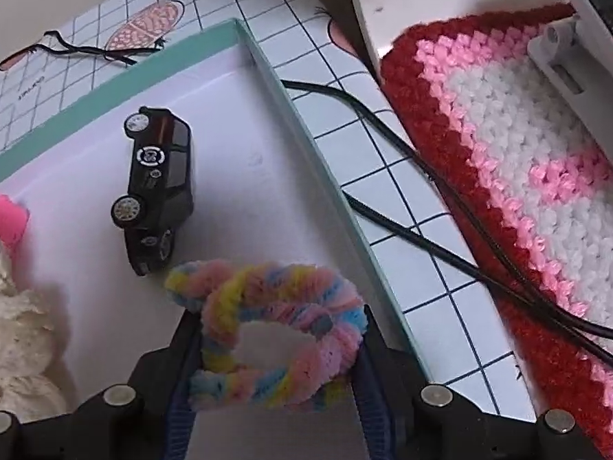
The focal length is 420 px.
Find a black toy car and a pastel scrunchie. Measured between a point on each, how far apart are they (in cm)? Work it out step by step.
Black toy car: pixel (155, 206), depth ≈ 15.3 cm
Pastel scrunchie: pixel (312, 299), depth ≈ 10.3 cm
Gap in the image plane ≈ 5.8 cm
Depth gap = 15.3 − 10.3 = 5.0 cm
Distance = √(gap in the image plane² + depth gap²) = √(5.8² + 5.0²) = 7.7 cm
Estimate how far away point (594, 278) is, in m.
0.127
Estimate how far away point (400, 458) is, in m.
0.066
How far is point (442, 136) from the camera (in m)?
0.177
